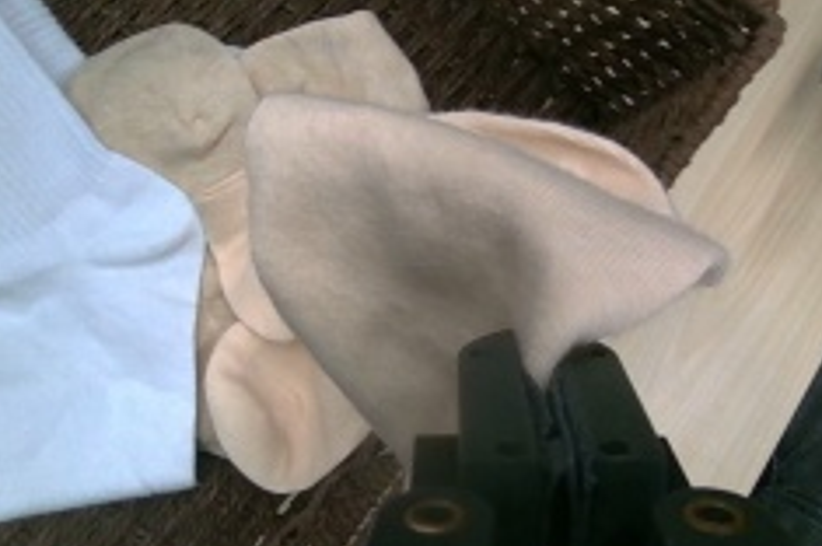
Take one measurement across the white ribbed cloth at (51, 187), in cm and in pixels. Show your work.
Actual size ≈ 18.5 cm
Edge pixels: (41, 1), (69, 505)
Size in pixels = √((69 - 41)² + (505 - 1)²) = 505 px
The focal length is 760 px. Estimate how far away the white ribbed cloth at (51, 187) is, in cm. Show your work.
Distance = focal length · actual size / size in pixels = 760 · 18.5 / 505 = 27.8 cm
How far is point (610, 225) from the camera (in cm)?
10.9
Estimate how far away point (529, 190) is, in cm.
10.8
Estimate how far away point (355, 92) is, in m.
0.297
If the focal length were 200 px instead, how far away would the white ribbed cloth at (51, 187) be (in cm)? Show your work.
Distance = focal length · actual size / size in pixels = 200 · 18.5 / 505 = 7.3 cm
